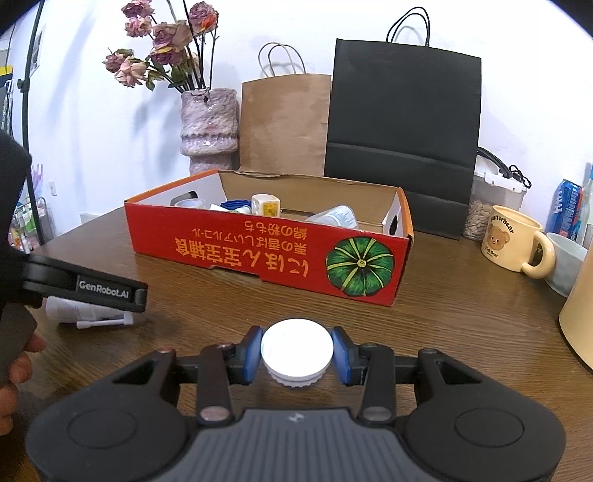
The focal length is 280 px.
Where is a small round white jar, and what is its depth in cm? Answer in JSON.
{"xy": [297, 345], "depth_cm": 12.7}
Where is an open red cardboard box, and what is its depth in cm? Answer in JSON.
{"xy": [259, 252], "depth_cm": 26.1}
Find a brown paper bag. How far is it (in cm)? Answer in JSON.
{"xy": [285, 122], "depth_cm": 48.9}
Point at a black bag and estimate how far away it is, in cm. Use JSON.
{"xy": [404, 130], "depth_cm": 38.3}
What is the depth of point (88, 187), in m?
0.909
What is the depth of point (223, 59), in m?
0.517
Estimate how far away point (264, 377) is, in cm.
16.8
